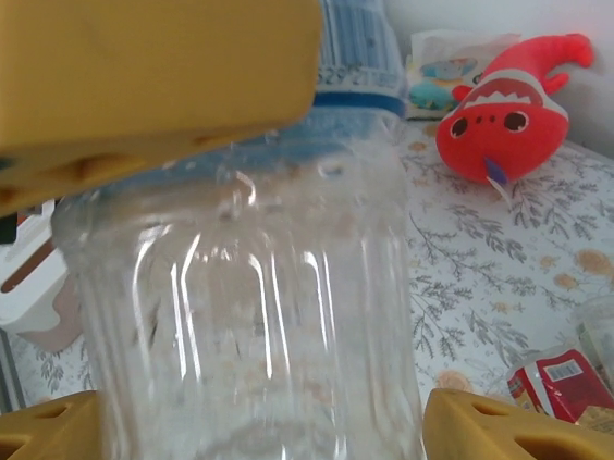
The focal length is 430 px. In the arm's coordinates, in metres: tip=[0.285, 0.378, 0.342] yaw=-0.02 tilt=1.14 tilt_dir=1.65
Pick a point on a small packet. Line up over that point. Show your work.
Small packet: pixel (556, 384)
Going straight down, the gripper lands at: (269, 411)
Offset right in the picture ≈ 0.164 m
Offset up in the picture ≈ 0.090 m
Picture right, in the arm's axes = (cos(yaw), sin(yaw)) = (cos(-0.02), sin(-0.02)) = (1.000, -0.020)
Picture up, in the arm's axes = (-sin(yaw), cos(yaw)) = (0.020, 1.000)
Move = offset right * picture right + offset up * picture up = 0.164 * (1.000, -0.020) + 0.090 * (0.020, 1.000) = (0.166, 0.087) m
Target = tip + move = (0.285, 0.378) + (0.166, 0.087) = (0.451, 0.465) m
Length of the move = sqrt(0.166^2 + 0.087^2) = 0.187 m
Lined up to begin with (within 0.02 m)? 0.187 >= 0.02, so no
